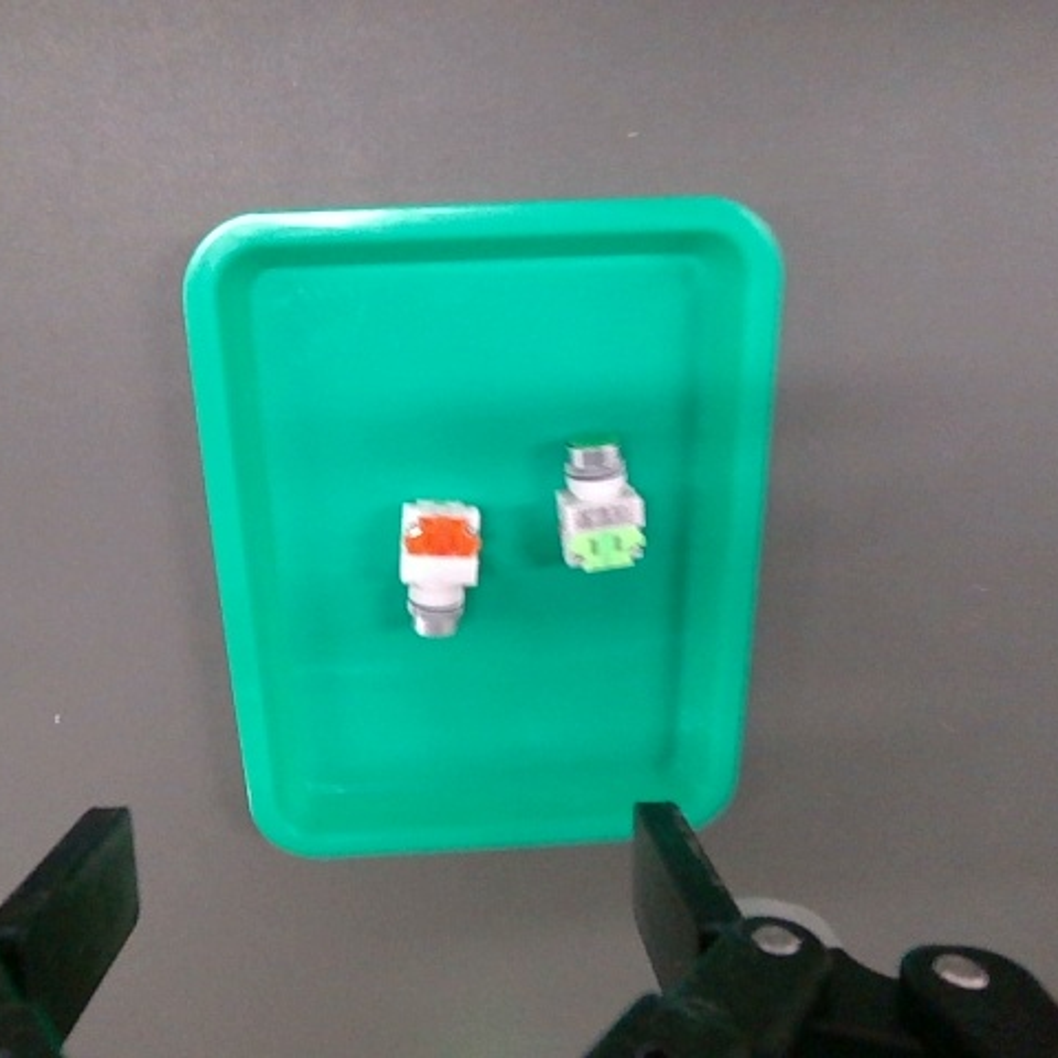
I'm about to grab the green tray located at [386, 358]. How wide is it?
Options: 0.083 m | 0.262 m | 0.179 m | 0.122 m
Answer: 0.262 m
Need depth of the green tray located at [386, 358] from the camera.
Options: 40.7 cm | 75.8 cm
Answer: 40.7 cm
